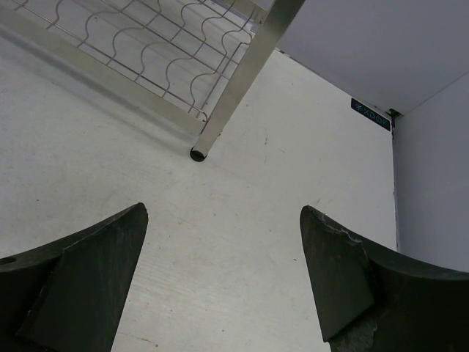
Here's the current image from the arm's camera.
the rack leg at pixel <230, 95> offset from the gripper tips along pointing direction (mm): 177
